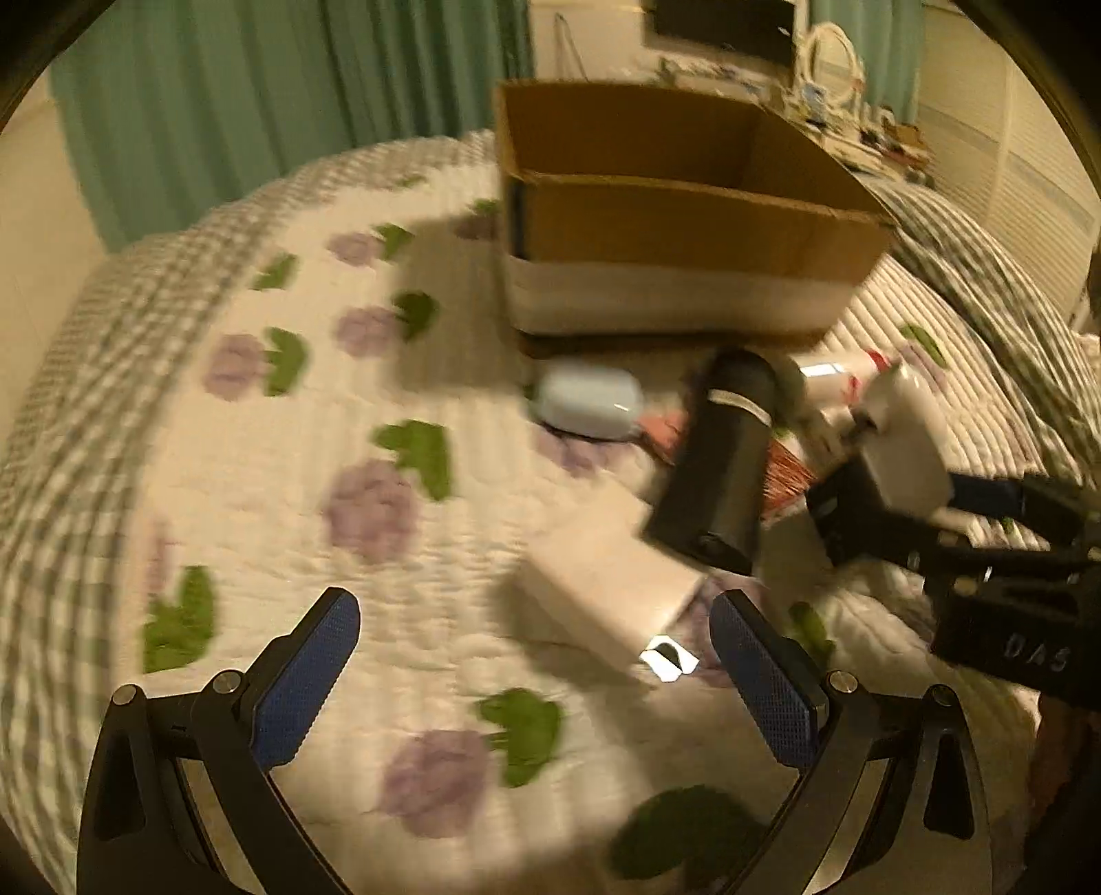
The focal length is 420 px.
Give the depth of the pale blue case near <591, 403> relative to the camera. (Unit: cm) Answer in a sentence. Answer: The range from the camera to the pale blue case near <591, 403> is 19.1 cm.
The pale blue case near <591, 403> less wide than 3 cm? True or false? Answer: False.
What's the camera's distance to the open cardboard box near <688, 228>, in cm? Answer in a sentence. Answer: From where the picture was taken, the open cardboard box near <688, 228> is about 15.1 cm away.
Who's farther from the camera here, the long black box near <723, 461> or the flat white box near <612, 591>? Answer in a sentence. Answer: Comparing the flat white box near <612, 591> and the long black box near <723, 461>, the more distant object is the long black box.
What's the camera depth reading for the quilt near <310, 482>, in cm? Answer in a sentence. Answer: The range from the camera to the quilt near <310, 482> is 16.3 cm.
